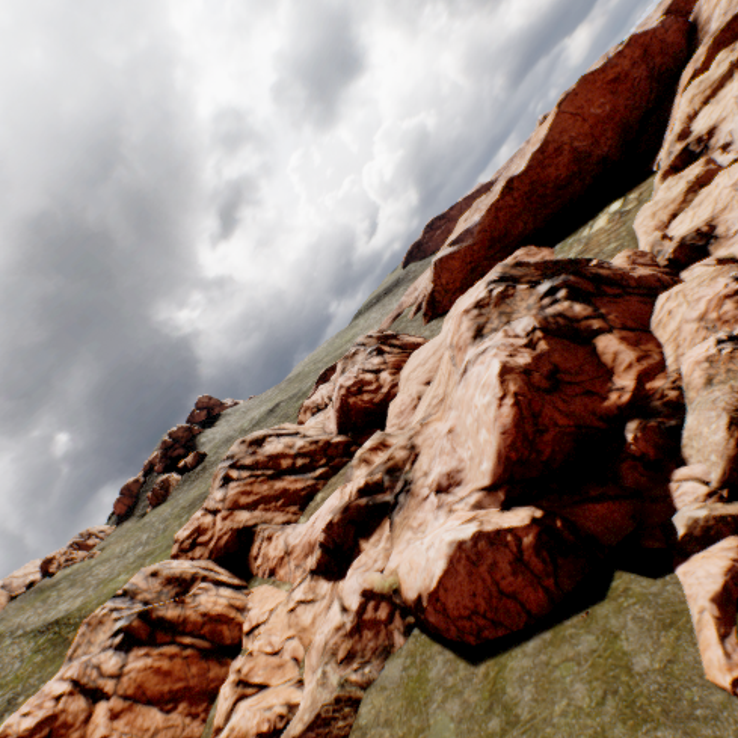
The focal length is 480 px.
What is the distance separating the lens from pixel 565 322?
20287 millimetres

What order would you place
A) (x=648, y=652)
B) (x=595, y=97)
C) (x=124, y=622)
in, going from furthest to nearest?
(x=595, y=97), (x=124, y=622), (x=648, y=652)

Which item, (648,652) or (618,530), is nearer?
(648,652)

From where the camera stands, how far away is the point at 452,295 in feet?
187

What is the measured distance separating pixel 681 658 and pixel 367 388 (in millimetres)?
32365

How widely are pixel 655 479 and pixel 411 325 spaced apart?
5041cm

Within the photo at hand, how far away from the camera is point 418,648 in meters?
16.7

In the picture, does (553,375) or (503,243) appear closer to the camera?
(553,375)

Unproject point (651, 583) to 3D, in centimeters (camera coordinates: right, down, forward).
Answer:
(724, 556, 1320)

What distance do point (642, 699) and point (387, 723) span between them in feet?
25.2

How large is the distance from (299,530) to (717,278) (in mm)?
25139

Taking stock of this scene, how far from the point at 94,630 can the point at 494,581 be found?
22764mm

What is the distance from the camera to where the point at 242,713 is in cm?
1826

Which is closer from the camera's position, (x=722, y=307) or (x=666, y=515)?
(x=666, y=515)

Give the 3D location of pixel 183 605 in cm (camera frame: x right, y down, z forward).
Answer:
(-1045, 1327, 2600)

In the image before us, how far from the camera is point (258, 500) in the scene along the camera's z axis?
3661 cm

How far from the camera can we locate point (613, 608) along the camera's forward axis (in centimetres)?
1328

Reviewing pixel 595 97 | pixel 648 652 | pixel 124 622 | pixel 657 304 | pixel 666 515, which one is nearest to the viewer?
pixel 648 652

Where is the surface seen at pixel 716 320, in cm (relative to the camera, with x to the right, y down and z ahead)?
(1090, -152, 1645)

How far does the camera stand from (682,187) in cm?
3004

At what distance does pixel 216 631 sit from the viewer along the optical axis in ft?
82.8

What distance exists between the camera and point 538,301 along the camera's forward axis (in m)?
22.1

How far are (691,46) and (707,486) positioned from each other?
61.8 meters
